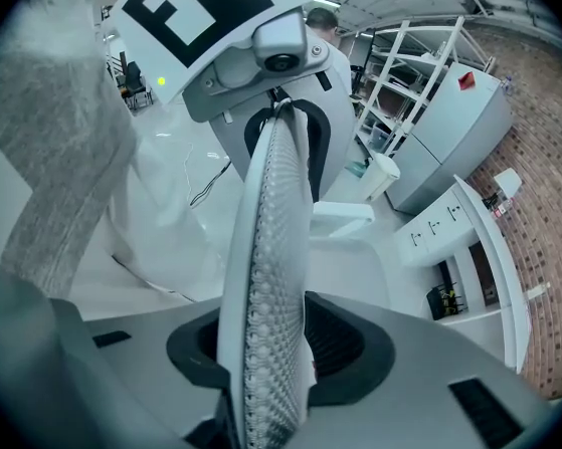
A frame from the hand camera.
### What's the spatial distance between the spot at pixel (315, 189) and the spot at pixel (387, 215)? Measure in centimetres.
I'd say 162.0 cm.

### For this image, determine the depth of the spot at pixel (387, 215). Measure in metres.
Estimated at 1.362 m.

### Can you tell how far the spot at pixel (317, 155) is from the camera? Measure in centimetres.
11.2 cm or so.

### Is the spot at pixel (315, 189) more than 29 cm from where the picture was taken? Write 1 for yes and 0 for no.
0

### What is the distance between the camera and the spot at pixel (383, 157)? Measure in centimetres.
Close to 119.1 cm.

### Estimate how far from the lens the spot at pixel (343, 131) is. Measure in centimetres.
About 9.5 cm.

